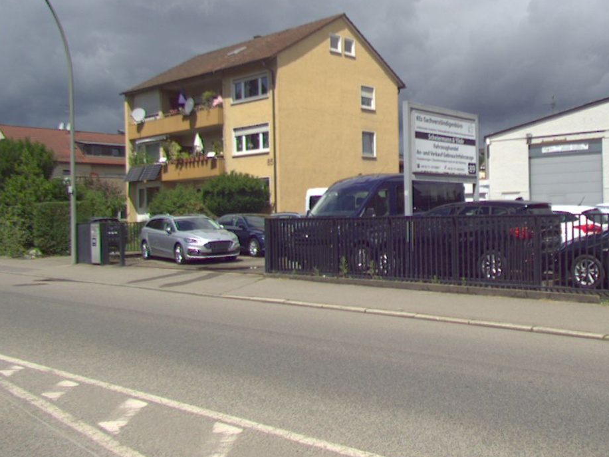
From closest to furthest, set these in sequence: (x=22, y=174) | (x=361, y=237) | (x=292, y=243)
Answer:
(x=361, y=237) < (x=292, y=243) < (x=22, y=174)

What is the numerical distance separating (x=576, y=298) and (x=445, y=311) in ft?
7.21

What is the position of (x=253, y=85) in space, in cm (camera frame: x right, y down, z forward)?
(-279, -796, 3855)

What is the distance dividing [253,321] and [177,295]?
193 inches

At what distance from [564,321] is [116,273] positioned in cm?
1434

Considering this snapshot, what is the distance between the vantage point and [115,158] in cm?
7157

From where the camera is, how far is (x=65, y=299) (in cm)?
1419

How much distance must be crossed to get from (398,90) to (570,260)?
31651 millimetres

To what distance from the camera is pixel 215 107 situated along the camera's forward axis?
37303mm

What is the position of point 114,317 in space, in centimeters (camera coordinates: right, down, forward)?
(-291, 134, 1098)

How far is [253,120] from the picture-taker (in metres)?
35.5

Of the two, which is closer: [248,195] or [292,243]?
[292,243]

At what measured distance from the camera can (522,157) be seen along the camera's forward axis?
109 feet

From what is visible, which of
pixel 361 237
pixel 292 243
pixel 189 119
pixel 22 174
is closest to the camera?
pixel 361 237

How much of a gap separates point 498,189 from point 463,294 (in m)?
24.0

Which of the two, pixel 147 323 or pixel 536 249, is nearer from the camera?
pixel 147 323

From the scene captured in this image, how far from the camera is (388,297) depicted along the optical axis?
12047mm

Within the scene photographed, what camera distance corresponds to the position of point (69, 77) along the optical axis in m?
23.0

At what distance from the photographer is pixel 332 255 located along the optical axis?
15486 mm

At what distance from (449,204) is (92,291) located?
8.21 meters

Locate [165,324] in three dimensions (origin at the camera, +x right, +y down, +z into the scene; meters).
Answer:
(-1.97, 1.35, 10.07)

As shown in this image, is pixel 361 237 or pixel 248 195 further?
pixel 248 195

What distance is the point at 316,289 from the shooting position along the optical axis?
1357 centimetres
